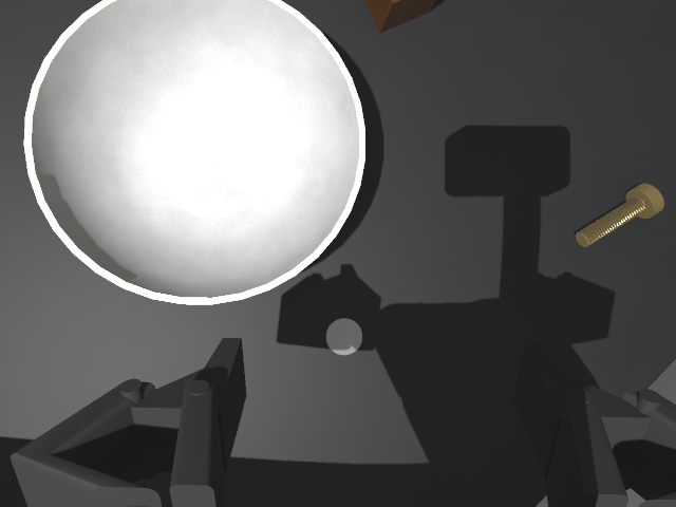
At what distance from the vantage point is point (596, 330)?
12.16 inches

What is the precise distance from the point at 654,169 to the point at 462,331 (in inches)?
6.03

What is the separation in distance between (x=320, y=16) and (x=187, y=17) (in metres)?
0.079

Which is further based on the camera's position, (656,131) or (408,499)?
(656,131)

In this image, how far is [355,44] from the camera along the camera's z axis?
300 mm

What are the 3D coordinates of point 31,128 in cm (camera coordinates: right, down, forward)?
(-12.9, -5.3, 22.5)

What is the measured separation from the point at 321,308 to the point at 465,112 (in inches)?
5.45

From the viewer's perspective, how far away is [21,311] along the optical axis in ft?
0.885

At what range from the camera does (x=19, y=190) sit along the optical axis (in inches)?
10.74

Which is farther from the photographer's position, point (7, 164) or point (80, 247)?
point (7, 164)

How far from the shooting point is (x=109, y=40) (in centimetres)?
24.6

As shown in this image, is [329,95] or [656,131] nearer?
[329,95]

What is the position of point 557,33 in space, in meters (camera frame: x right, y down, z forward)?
(0.129, -0.130, 0.316)

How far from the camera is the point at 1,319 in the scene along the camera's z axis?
0.268 m

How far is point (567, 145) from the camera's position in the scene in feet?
1.027

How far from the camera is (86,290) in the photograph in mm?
274

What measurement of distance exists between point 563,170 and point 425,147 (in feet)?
0.274

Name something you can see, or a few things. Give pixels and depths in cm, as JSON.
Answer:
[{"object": "coin", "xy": [343, 336], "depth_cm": 28.8}, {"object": "bowl", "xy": [194, 145], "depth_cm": 28.1}, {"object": "bolt", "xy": [634, 207], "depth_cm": 30.2}]
